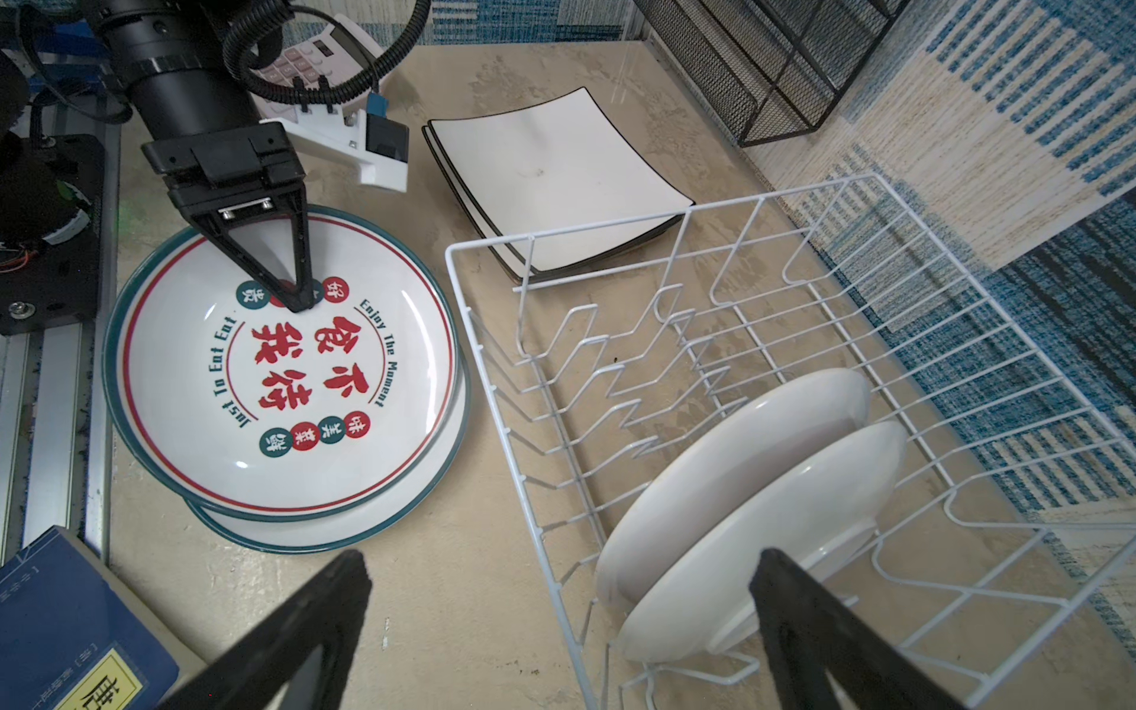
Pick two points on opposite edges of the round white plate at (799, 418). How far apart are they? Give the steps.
Actual size ≈ 16.3 cm
Edge pixels: (596, 578), (856, 372)
Apparent size = √((856 - 596)² + (578 - 372)²) = 332 px
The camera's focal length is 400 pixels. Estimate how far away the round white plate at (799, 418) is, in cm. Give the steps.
Depth = focal length · actual size / apparent size = 400 · 16.3 / 332 = 19.6 cm
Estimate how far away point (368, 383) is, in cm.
30.9
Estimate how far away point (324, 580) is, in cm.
8.2
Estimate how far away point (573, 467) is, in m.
0.33
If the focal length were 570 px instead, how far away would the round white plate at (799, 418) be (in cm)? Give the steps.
Depth = focal length · actual size / apparent size = 570 · 16.3 / 332 = 28.0 cm
